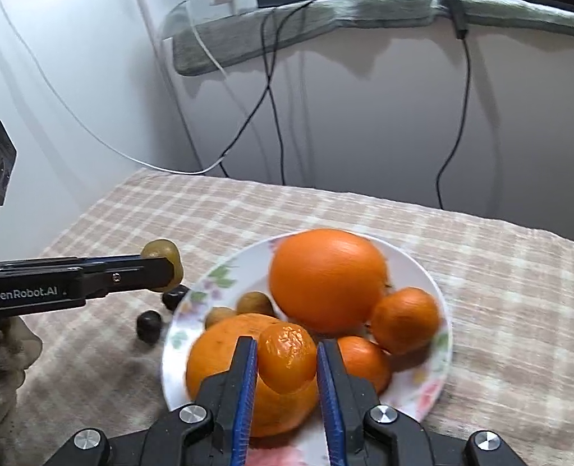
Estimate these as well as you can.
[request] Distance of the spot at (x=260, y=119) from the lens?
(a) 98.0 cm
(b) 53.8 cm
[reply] (b)
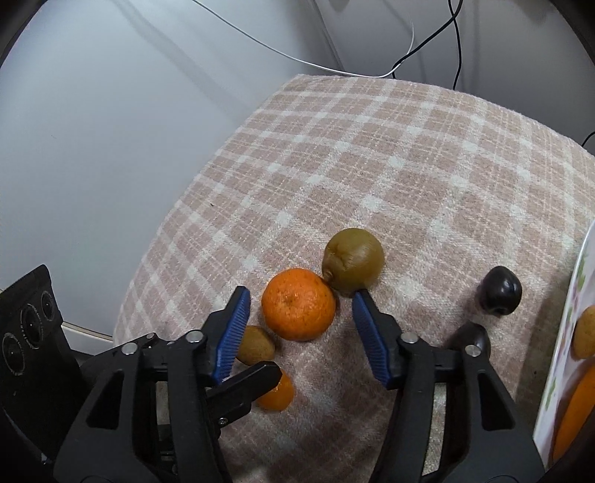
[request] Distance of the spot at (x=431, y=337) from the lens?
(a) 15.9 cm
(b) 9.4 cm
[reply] (b)
